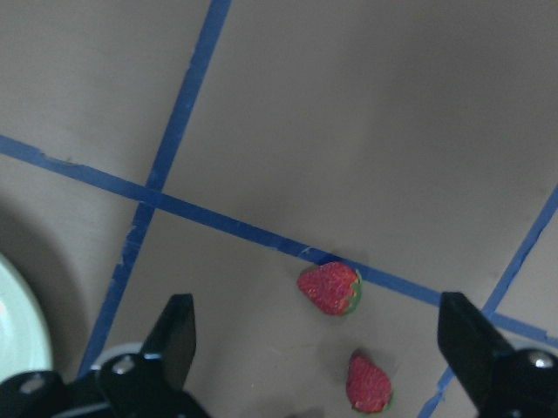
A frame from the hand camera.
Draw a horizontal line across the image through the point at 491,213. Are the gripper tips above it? no
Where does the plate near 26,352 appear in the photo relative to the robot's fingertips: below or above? below
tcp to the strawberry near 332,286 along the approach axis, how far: 7.5 cm
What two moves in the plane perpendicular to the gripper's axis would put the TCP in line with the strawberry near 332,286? right: 1.4 cm, down: 2.3 cm
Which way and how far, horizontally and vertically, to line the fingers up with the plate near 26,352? left: 16.6 cm, down: 6.2 cm
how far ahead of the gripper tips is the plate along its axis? 6.5 cm
